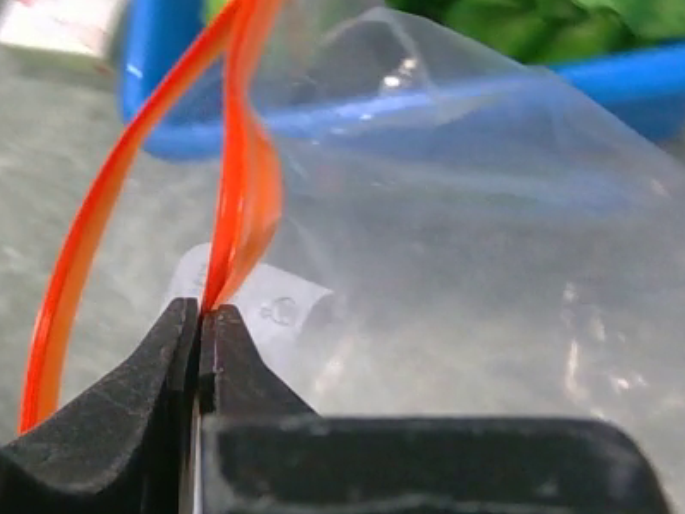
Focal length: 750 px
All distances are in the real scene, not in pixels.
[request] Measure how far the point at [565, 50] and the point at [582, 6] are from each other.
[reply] Roughly 1.8 in
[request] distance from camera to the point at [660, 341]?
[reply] Roughly 15.6 in
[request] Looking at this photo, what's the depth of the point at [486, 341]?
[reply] Roughly 16.4 in
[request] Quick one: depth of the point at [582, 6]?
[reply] Roughly 12.3 in
